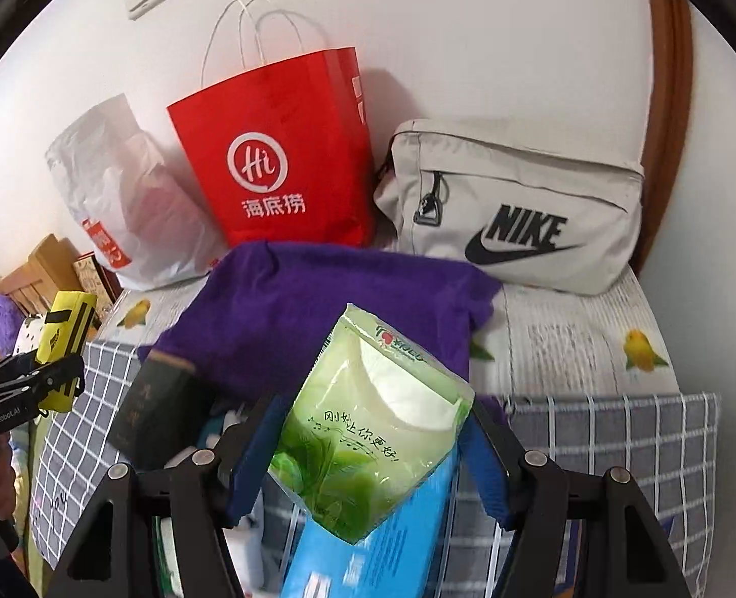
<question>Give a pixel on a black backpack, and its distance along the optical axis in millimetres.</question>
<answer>I can't see the black backpack here.</answer>
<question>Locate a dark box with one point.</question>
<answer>column 155, row 406</answer>
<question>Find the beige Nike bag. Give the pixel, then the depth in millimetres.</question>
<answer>column 515, row 209, 300 mm</answer>
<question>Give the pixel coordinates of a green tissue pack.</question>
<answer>column 368, row 426</answer>
